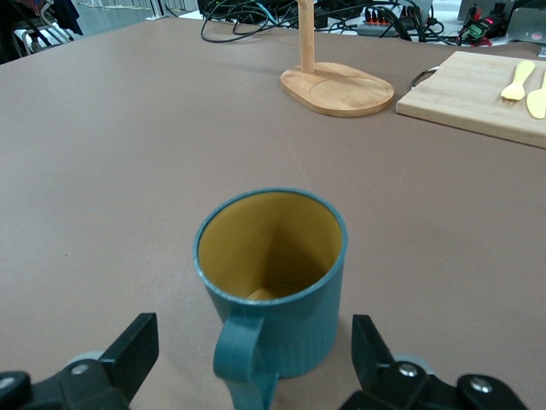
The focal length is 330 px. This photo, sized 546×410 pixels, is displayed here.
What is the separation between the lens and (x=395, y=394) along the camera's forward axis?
92 millimetres

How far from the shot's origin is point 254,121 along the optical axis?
488mm

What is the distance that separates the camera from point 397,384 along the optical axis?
0.321 ft

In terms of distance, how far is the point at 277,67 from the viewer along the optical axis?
0.654 m

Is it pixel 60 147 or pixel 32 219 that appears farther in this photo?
pixel 60 147

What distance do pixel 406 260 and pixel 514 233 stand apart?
0.330 ft

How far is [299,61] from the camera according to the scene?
669 millimetres

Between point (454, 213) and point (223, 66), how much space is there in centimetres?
56.5

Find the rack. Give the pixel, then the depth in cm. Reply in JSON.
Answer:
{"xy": [337, 84], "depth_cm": 53.7}

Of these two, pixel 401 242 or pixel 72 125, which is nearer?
pixel 401 242

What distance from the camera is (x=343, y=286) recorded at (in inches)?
10.41

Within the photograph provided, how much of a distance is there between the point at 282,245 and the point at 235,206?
0.171 ft

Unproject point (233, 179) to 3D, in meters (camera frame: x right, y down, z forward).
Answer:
(-0.049, -0.034, 0.385)

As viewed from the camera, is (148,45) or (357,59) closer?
(357,59)

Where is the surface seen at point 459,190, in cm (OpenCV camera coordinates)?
(18.6, -1.8, 33.4)

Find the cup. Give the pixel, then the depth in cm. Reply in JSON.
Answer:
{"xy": [273, 282], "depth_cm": 26.5}

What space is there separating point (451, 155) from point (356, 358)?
31.7 cm

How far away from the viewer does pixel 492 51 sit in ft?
1.971

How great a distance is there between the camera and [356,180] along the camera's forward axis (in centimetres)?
36.2
